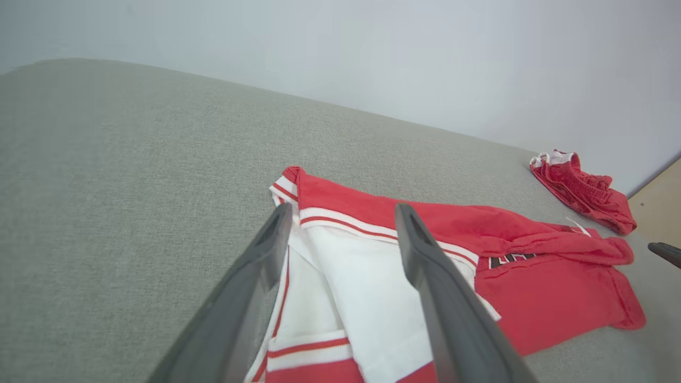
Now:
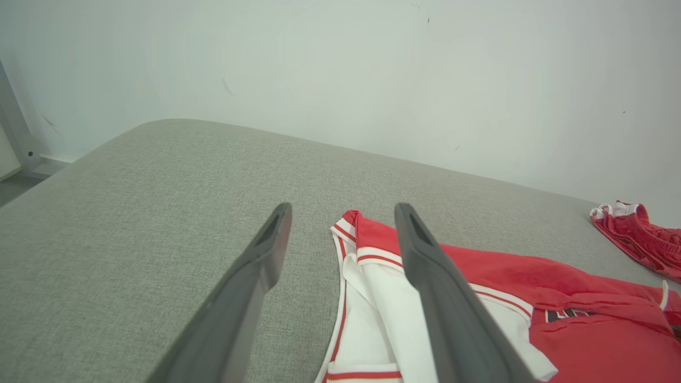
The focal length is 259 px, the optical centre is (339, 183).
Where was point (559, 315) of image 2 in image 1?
[501, 260]
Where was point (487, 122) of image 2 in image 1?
[440, 70]
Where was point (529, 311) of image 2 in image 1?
[475, 261]
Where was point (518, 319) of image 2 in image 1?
[465, 270]
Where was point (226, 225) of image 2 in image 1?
[136, 191]
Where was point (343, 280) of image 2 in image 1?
[287, 246]
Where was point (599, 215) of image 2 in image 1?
[537, 163]
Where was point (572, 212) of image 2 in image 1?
[513, 161]
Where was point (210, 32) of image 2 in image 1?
out of view
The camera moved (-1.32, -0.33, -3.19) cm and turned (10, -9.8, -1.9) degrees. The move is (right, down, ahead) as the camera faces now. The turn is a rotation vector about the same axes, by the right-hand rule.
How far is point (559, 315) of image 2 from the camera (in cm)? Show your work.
Same point in image 1: (501, 260)
Lens distortion: too large to triangulate
Estimated depth ~ 23.6 cm
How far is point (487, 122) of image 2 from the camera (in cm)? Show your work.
Same point in image 1: (440, 70)
Lens distortion: small
Corrected for the turn = (440, 70) rotated by (-10, 9.8, 1.9) degrees = (490, 118)
Disparity in y = 118 - 122 = -4 px, too small to triangulate
Estimated depth ~ 61.1 cm
